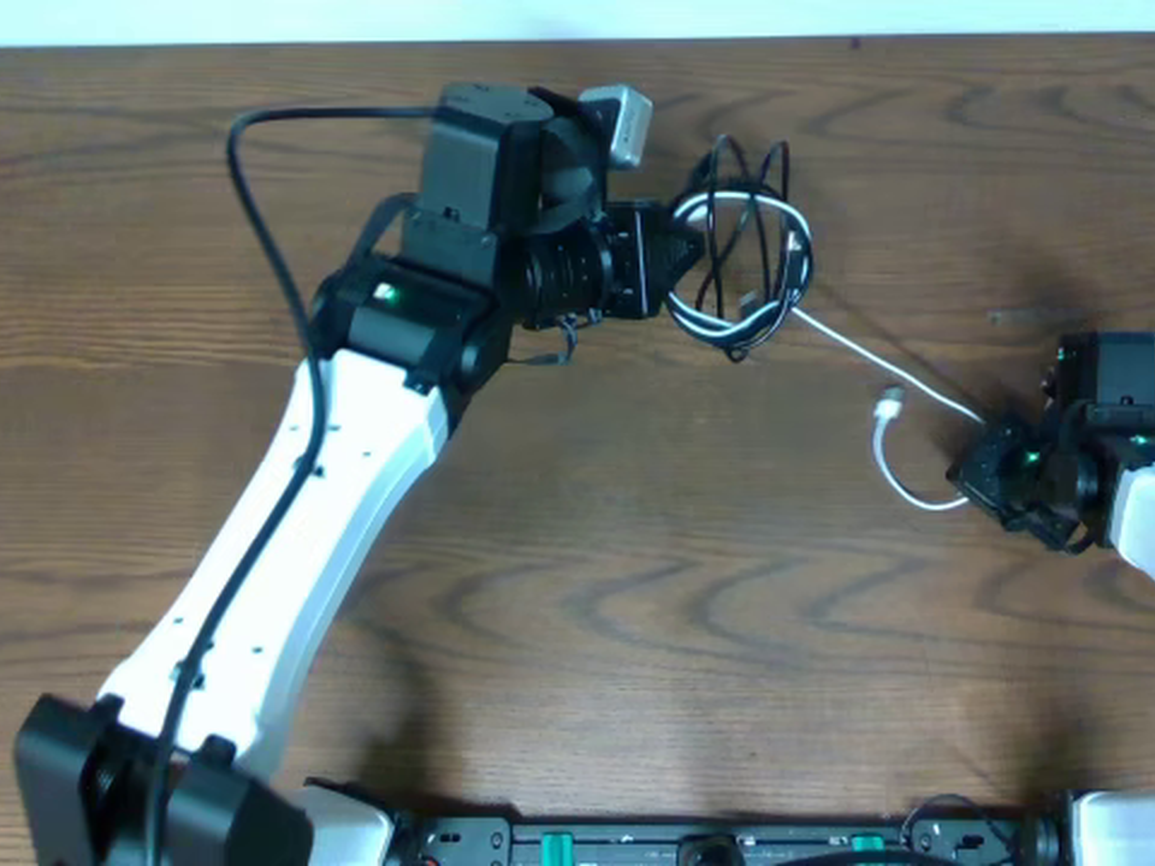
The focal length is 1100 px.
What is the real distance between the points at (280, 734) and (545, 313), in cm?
26.7
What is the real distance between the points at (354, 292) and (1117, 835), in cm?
51.6
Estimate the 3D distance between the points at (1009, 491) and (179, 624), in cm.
59.0
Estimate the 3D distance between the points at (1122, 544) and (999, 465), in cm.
19.5
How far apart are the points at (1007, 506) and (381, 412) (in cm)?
52.1
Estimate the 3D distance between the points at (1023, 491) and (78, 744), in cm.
62.2
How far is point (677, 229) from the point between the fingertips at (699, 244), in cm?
3.4
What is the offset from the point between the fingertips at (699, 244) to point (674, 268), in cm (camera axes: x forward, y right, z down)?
-2.9, -1.7, 2.0
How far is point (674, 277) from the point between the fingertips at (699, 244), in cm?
4.2
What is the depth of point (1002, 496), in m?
0.815
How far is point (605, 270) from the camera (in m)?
0.622
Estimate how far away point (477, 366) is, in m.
0.518
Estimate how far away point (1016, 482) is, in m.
0.789
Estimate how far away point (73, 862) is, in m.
0.446
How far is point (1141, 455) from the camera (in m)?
0.631
